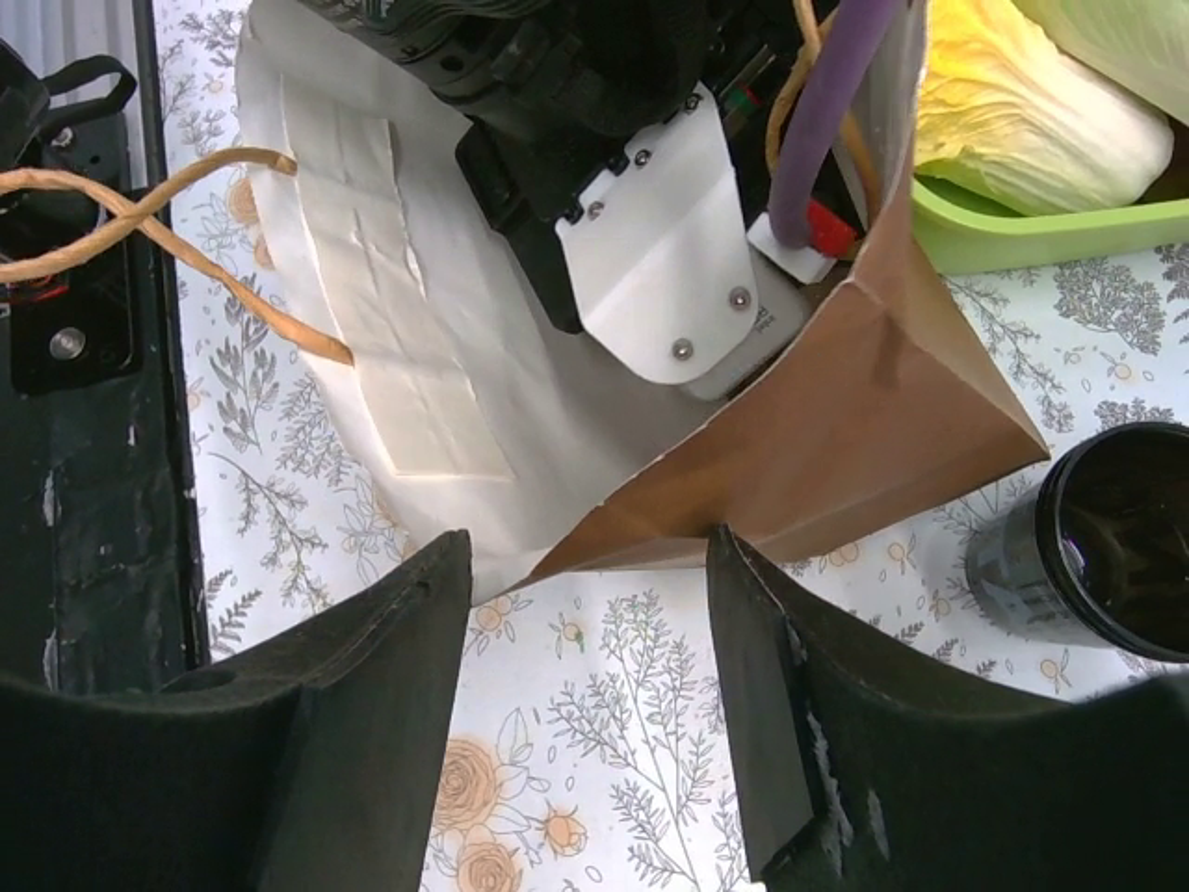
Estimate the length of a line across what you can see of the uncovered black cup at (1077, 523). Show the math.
Actual size ≈ 7.6 cm
Edges: (1077, 446), (1077, 643)
Size in the image = 643 - 446 = 197 px
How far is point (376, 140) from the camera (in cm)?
25.0
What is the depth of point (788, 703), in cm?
8.7
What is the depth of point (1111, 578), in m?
0.329
